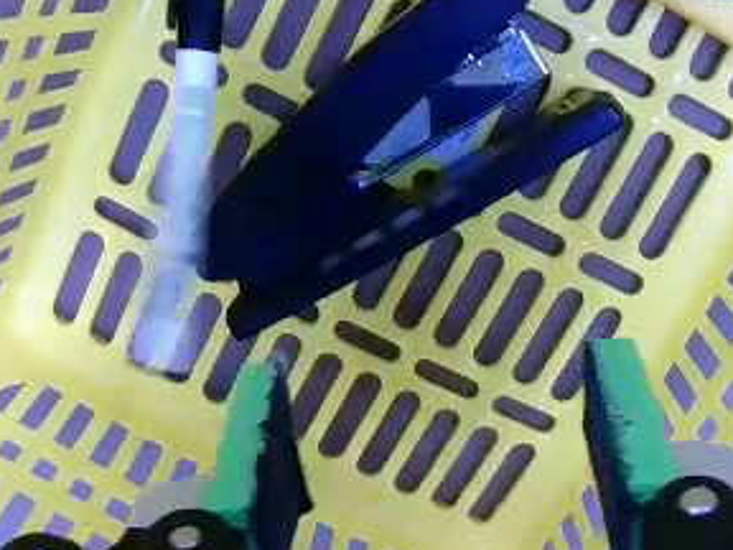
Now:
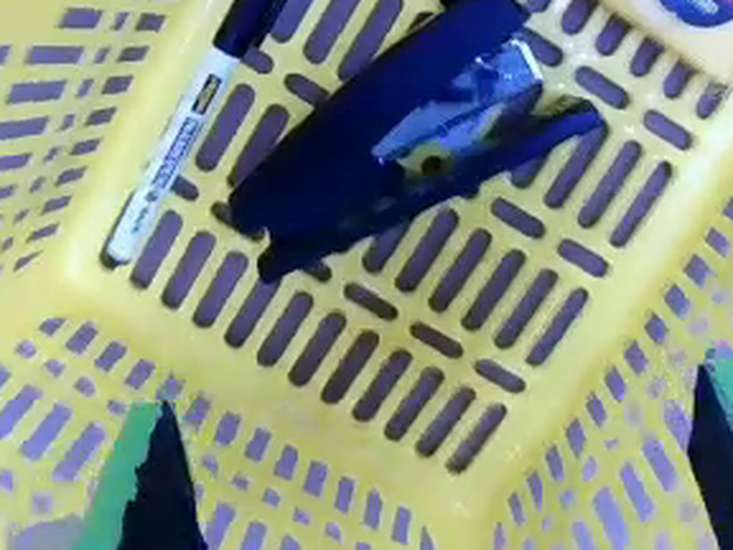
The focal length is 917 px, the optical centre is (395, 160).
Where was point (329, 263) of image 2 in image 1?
[314, 303]
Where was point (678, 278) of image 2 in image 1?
[722, 290]
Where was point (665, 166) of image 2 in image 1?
[700, 160]
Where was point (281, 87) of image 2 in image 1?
[240, 102]
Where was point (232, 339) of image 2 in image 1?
[213, 393]
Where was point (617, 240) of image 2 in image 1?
[648, 250]
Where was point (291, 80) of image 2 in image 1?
[251, 92]
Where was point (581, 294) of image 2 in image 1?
[611, 314]
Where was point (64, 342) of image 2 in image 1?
[20, 416]
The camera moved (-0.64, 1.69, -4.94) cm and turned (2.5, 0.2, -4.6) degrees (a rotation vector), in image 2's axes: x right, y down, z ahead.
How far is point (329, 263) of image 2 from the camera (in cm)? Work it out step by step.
Match in image 1: (314, 303)
Lens distortion: small
Without the rotation = (314, 303) rotated by (-2.5, -0.2, 4.6) degrees = (297, 337)
Disparity in y = 337 - 263 = 74 px
Pixels from centre = 337 - 160 = 177 px
Depth = (focal length * move down - pixels from centre * move ahead) / disparity = (917 * 1.69 - 177 * (-4.94)) / 74 = (1549.73 - (-874.38)) / 74 = 2424.11 / 74 = 32.8 cm
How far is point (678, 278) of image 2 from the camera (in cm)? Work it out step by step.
Match in image 1: (722, 290)
Lens distortion: too large to triangulate
Estimated depth: about 30.8 cm
